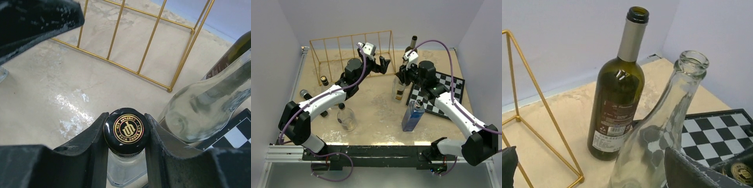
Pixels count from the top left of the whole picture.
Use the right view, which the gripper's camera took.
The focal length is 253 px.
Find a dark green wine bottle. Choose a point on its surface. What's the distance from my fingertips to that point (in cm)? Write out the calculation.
Where the fingertips would meet: at (590, 153), depth ≈ 14.8 cm
Dark green wine bottle: at (618, 104), depth ≈ 38.5 cm
Ahead = object depth - fingertip depth = 38.5 - 14.8 = 23.7 cm
Right of the fingertips ≈ 3.0 cm
Down from the fingertips ≈ -3.6 cm
Straight-line distance = √(ahead² + right² + down²) = √(23.7² + 3.0² + (-3.6)²) = 24.2 cm
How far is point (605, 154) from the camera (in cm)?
47.8
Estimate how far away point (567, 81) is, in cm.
65.3
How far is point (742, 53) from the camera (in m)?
0.630
